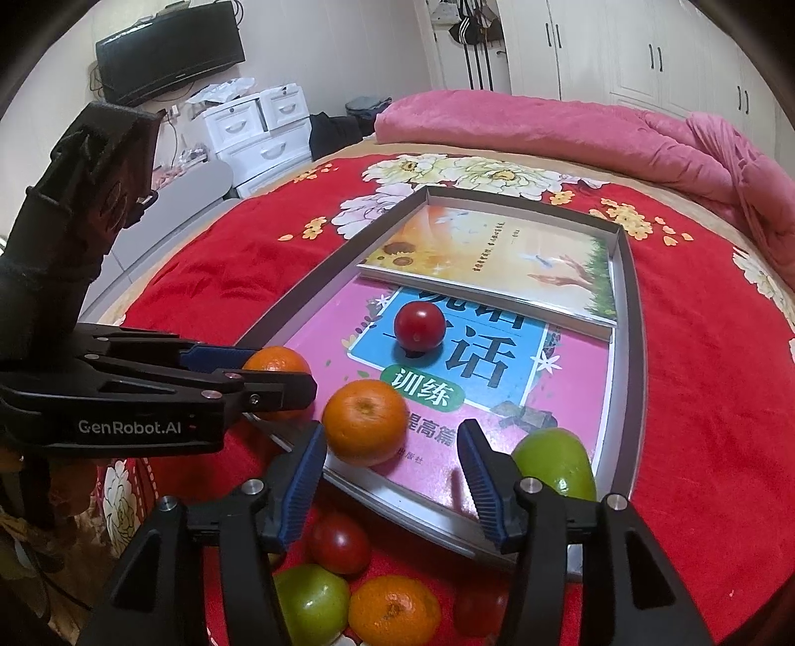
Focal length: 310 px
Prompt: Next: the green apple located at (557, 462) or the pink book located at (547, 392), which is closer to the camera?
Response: green apple

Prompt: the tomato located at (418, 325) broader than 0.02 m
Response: Yep.

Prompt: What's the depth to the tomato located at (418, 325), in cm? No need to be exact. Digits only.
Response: 17

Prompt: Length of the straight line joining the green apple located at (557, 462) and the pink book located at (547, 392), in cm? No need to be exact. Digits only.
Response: 7

